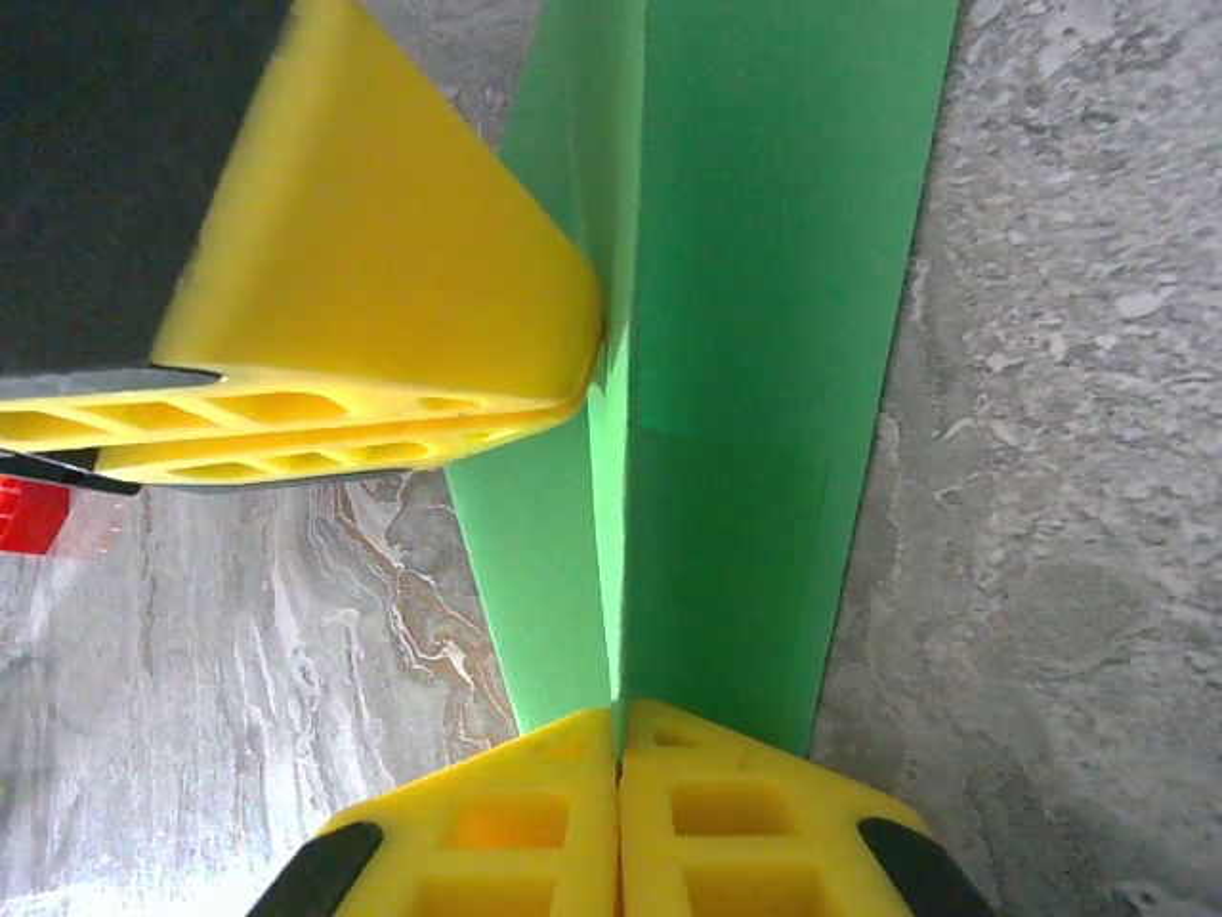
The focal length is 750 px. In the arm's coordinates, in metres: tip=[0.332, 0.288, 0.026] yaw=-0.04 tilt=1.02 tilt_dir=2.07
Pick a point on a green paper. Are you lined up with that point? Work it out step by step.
Green paper: at (764, 287)
Spot straight below the gripper: (670, 741)
Offset right in the image ~ 0.025 m
Offset up in the image ~ 0.057 m
Image right, in the arm's axes = (cos(yaw), sin(yaw)) = (cos(-0.04), sin(-0.04)) = (0.999, -0.040)
Image up, in the arm's axes = (-sin(yaw), cos(yaw)) = (0.040, 0.999)
Move = offset right * image right + offset up * image up = 0.025 * (0.999, -0.040) + 0.057 * (0.040, 0.999) = (0.027, 0.056) m
New position = tip + move = (0.332, 0.288) + (0.027, 0.056) = (0.359, 0.344) m
Distance to move = sqrt(0.027**2 + 0.056**2) = 0.062 m
Lined up (within 0.02 m)? 0.062 >= 0.02, so no
